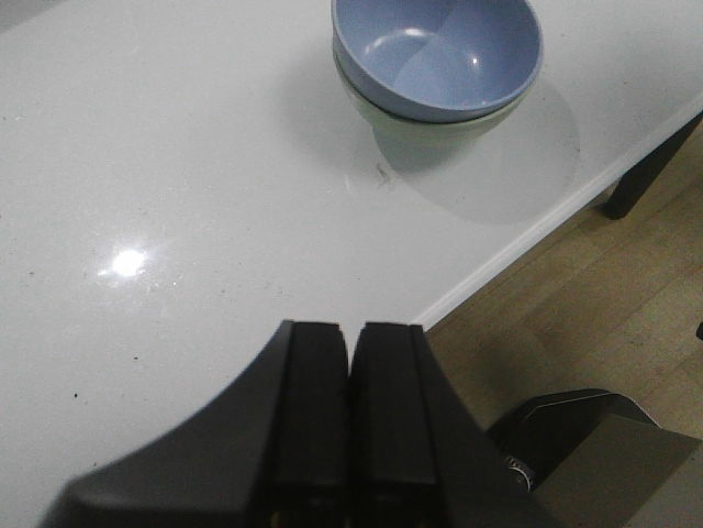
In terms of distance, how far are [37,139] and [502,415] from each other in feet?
3.008

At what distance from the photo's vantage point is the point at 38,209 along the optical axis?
367 millimetres

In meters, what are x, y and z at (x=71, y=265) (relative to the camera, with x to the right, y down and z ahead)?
(-0.181, 0.017, 0.350)

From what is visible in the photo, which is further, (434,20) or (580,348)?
(580,348)

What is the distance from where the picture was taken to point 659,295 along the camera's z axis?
1125mm

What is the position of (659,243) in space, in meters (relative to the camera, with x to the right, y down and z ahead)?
(0.663, 0.009, 1.172)

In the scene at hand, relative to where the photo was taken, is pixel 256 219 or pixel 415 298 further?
pixel 256 219

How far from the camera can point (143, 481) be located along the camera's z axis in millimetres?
64

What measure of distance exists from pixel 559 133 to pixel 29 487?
395 millimetres

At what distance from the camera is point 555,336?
1.095 meters

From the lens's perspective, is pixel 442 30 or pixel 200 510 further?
pixel 442 30

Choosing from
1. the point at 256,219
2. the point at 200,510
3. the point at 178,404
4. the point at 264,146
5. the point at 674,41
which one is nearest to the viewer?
the point at 200,510

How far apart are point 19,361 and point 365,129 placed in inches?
10.47

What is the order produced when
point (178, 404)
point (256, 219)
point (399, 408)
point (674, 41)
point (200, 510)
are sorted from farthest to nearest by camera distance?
point (674, 41) → point (256, 219) → point (178, 404) → point (399, 408) → point (200, 510)

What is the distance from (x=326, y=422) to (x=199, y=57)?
395 mm

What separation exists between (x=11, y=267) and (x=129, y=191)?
0.086 metres

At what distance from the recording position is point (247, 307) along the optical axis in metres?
0.335

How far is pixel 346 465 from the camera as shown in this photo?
2.94 inches

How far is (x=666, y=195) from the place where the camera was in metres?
1.221

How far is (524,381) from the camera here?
3.477ft

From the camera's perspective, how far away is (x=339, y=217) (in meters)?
0.360

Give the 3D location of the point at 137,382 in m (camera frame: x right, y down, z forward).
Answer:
(-0.126, 0.083, 0.318)

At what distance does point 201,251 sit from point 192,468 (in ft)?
0.972
